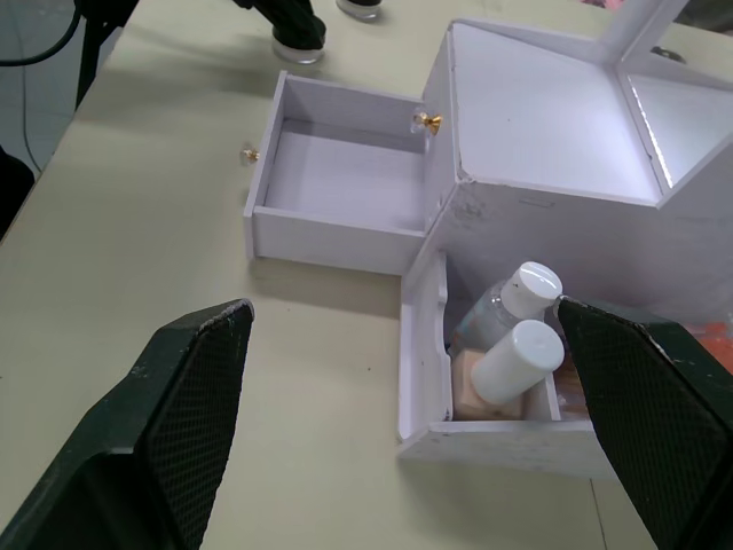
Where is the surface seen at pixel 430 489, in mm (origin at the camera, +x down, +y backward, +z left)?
(127, -259, -35)

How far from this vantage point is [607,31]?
1.053 ft

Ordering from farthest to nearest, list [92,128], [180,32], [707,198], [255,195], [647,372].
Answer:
[180,32] > [92,128] > [255,195] > [707,198] > [647,372]

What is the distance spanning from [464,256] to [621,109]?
0.152 meters

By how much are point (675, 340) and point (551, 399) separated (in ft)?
0.538

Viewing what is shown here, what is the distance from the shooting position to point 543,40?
324mm

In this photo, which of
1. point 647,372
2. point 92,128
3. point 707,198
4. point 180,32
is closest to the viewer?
point 647,372

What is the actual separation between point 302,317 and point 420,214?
12.1cm

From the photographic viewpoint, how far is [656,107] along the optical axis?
30.7cm

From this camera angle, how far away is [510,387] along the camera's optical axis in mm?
196

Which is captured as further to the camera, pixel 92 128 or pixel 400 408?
pixel 92 128

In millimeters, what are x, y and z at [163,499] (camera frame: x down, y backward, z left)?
(30, -59, 28)

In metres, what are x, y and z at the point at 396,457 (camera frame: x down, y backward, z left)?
(0.110, -0.265, -0.016)

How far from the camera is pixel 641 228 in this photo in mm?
249

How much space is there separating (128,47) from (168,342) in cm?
44.0

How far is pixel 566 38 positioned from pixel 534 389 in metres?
0.254

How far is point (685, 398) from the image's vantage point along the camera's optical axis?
0.063m

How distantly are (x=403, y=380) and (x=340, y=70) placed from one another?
1.078ft

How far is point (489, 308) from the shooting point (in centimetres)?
23.1

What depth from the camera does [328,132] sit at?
0.381 meters

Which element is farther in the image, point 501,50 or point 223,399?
point 501,50

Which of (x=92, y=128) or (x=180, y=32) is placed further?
(x=180, y=32)

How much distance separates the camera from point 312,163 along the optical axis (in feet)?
1.196
